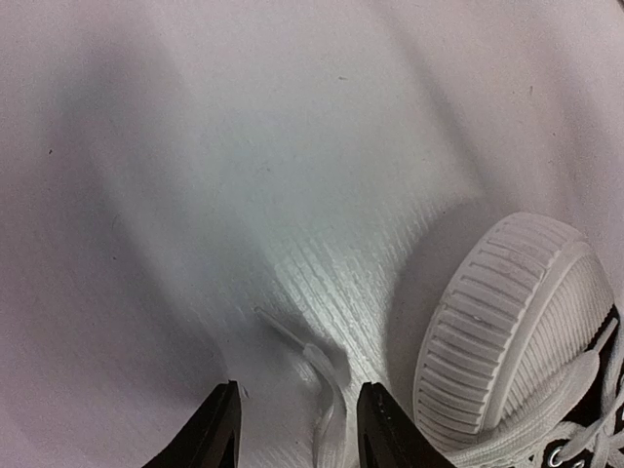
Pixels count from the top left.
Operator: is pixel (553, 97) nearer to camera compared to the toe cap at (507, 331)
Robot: no
